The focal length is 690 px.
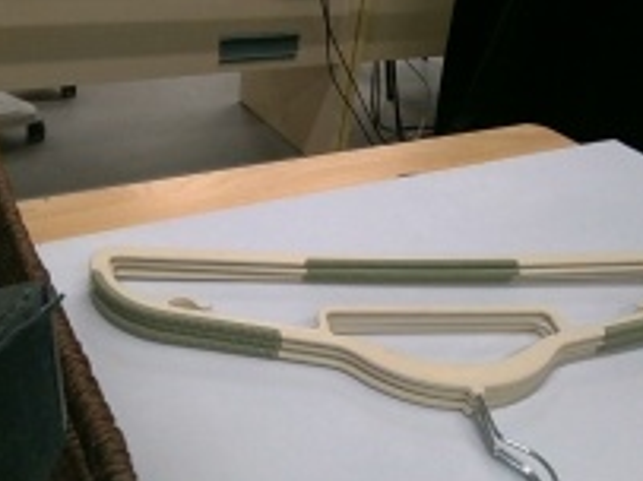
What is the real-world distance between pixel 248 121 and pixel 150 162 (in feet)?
1.419

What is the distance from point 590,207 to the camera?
601 millimetres

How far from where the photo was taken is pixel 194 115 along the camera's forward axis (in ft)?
7.192

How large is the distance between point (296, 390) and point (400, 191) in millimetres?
261

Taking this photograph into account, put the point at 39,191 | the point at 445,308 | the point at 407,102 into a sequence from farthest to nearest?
the point at 407,102
the point at 39,191
the point at 445,308

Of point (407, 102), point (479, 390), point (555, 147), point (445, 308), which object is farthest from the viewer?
point (407, 102)

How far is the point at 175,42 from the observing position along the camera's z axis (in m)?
1.544

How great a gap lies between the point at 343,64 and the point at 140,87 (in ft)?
2.835

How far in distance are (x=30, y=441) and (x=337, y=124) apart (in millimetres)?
1849

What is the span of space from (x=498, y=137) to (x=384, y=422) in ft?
1.593

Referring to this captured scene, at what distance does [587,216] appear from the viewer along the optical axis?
585mm

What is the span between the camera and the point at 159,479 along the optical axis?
0.305m

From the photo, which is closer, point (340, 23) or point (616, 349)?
point (616, 349)

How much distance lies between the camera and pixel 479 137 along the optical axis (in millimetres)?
758

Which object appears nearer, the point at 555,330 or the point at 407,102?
the point at 555,330

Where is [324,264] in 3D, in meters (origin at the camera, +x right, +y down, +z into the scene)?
(0.002, 0.016, 0.455)

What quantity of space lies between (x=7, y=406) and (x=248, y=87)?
7.407ft

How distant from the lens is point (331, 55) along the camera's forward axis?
5.827ft

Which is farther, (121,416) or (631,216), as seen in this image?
(631,216)

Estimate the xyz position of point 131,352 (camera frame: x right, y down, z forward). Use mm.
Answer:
(-105, 62, 374)

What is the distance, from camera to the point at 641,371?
0.419 metres

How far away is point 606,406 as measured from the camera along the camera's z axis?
388mm

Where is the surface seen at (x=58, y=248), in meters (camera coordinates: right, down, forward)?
(-0.174, 0.005, 0.447)
